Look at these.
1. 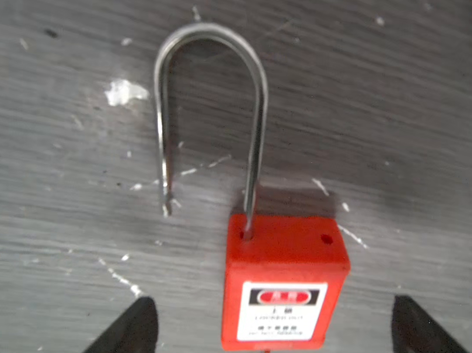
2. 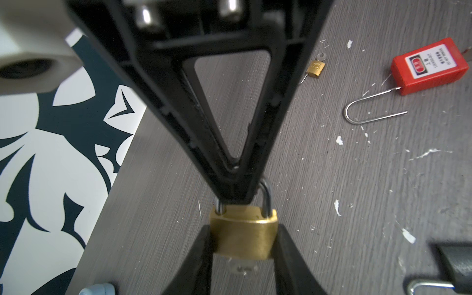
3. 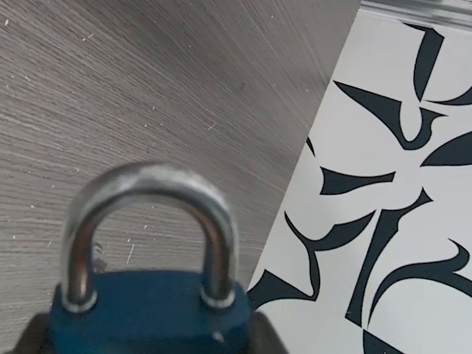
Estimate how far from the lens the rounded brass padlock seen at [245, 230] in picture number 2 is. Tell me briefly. 8.4 cm from the camera.
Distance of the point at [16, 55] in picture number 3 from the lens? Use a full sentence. The point at [16, 55] in picture number 3 sits about 21.0 cm away.
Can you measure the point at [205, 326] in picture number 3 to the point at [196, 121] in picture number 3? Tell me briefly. They're about 33.5 cm apart.
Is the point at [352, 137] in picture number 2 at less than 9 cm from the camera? Nope
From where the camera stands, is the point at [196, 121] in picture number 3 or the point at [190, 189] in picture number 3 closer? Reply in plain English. The point at [190, 189] in picture number 3, by the look of it.
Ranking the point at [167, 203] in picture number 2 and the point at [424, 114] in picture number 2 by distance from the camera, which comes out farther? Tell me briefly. The point at [167, 203] in picture number 2, I'd say.
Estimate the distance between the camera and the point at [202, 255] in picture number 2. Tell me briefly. Close to 7.2 cm.
